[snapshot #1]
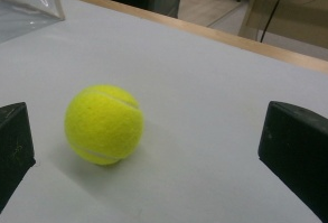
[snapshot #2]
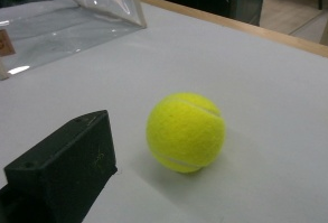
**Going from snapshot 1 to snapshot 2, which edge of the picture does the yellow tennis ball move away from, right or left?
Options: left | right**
left

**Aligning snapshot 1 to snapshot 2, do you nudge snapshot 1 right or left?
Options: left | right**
right

